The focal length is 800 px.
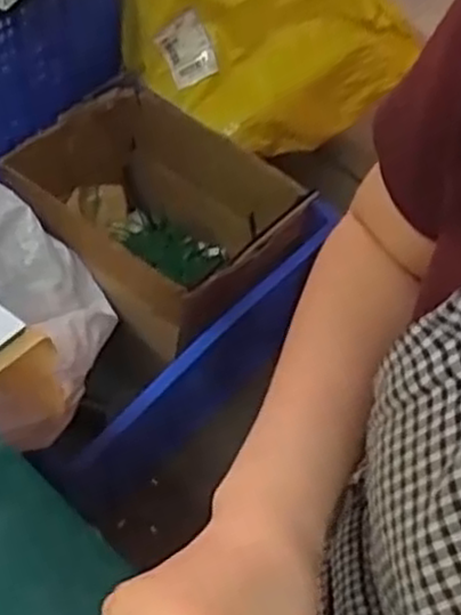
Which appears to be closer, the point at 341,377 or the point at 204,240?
the point at 341,377

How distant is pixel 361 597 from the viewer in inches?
15.31

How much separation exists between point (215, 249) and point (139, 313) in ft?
0.930

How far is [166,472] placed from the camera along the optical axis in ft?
3.558

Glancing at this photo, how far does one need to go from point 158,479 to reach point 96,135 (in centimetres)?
50.3

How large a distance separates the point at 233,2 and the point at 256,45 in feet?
0.249

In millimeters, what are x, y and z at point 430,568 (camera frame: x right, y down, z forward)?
(64, 83, 251)

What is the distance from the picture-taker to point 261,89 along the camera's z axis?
49.84 inches

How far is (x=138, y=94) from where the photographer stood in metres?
1.204

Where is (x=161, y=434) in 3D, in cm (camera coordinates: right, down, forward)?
(-8.8, 16.1, 100.0)

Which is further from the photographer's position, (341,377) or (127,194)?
(127,194)

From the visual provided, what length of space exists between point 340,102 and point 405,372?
1104 millimetres

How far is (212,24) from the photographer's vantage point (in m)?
1.207

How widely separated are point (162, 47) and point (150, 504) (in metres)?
0.662

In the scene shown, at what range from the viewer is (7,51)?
107.7 centimetres

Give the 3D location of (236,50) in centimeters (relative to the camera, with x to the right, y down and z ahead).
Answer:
(0.8, -37.8, 123.2)

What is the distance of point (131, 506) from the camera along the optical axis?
1035 mm

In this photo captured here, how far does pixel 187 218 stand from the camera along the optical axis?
1.280 m

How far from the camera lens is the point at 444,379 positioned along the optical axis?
0.879 feet

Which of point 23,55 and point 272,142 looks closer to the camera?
point 23,55

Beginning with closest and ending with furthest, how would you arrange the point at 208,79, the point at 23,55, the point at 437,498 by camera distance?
the point at 437,498 → the point at 23,55 → the point at 208,79

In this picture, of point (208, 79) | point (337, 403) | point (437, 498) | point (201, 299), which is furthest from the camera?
point (208, 79)

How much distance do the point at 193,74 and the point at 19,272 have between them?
0.441m
